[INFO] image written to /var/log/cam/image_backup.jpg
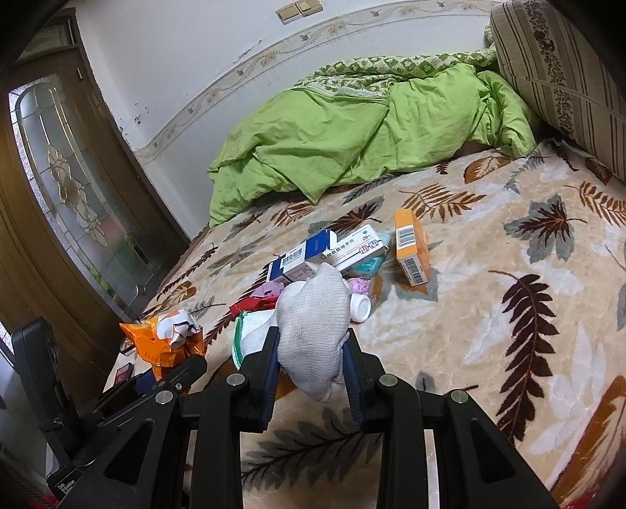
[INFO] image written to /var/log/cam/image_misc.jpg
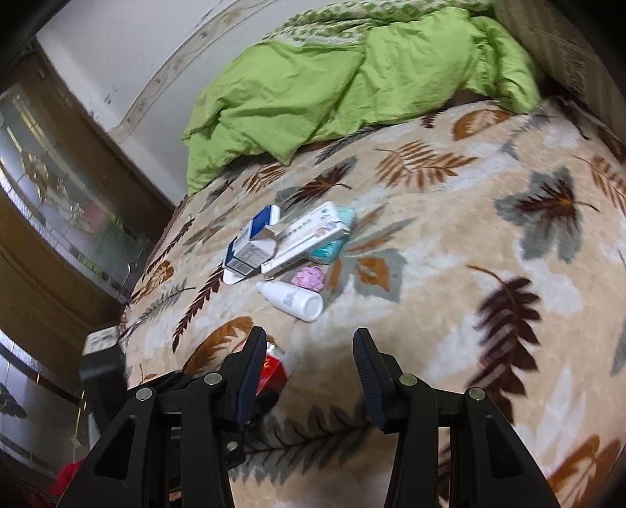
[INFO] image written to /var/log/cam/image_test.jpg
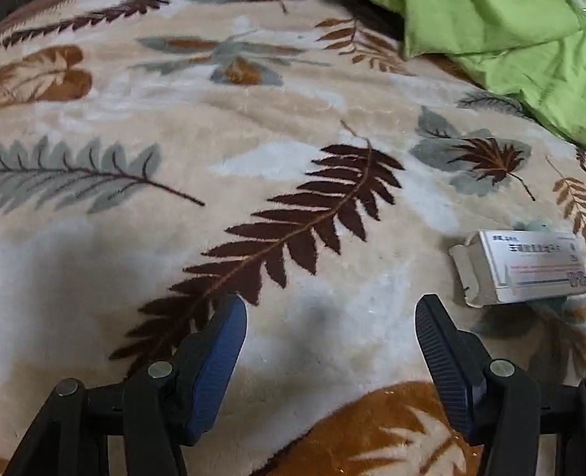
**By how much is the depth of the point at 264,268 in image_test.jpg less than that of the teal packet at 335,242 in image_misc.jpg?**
9.3 centimeters

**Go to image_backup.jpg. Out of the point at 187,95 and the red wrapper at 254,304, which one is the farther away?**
the point at 187,95

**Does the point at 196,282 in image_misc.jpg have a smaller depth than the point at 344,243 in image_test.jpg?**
no

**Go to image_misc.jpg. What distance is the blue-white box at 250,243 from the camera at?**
26.5 centimeters

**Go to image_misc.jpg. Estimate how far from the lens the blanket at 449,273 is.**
18.8 centimeters

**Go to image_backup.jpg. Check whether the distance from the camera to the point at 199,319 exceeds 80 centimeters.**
no

